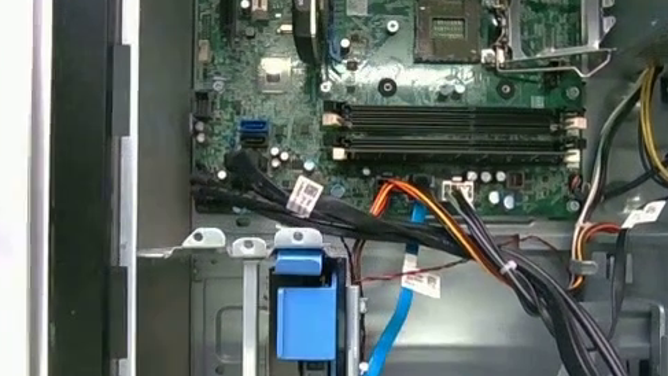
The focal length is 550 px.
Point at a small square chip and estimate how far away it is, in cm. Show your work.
Pixel: (447, 22)
Edge pixels: (416, 29), (480, 29)
Apparent span = 480 − 416 = 64 px
True span ≈ 4.1 cm
Depth = focal length × true span / apparent span = 550 × 4.1 / 64 = 35.2 cm
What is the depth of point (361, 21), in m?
0.341
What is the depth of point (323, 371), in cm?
20.3
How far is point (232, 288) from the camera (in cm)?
35.0
